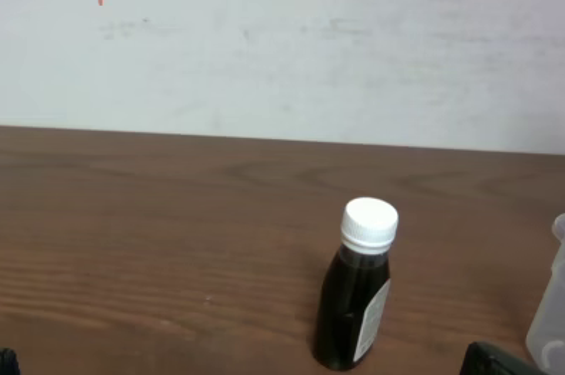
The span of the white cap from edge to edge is 2.9 centimeters.
